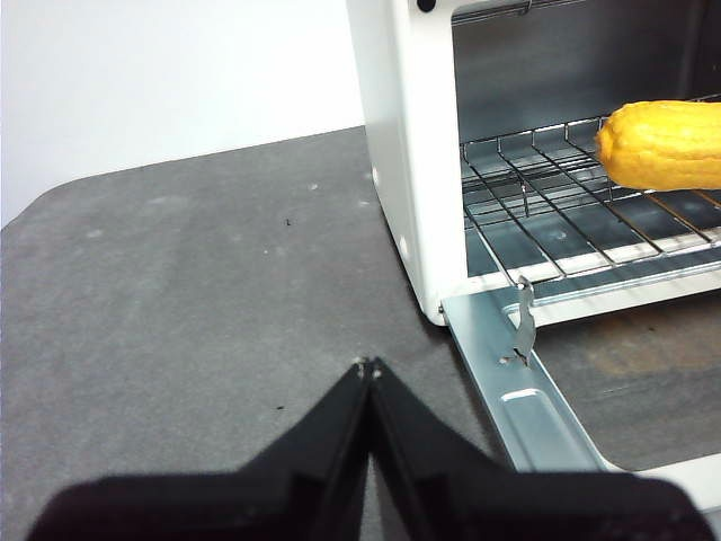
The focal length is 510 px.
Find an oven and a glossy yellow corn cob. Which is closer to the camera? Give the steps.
Oven: at (489, 96), depth ≈ 43.3 cm
Glossy yellow corn cob: at (657, 145), depth ≈ 25.0 cm
Depths: 25.0 < 43.3
Answer: glossy yellow corn cob
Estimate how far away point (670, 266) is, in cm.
28.0
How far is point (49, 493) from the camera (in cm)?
26.2
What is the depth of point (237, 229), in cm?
49.3
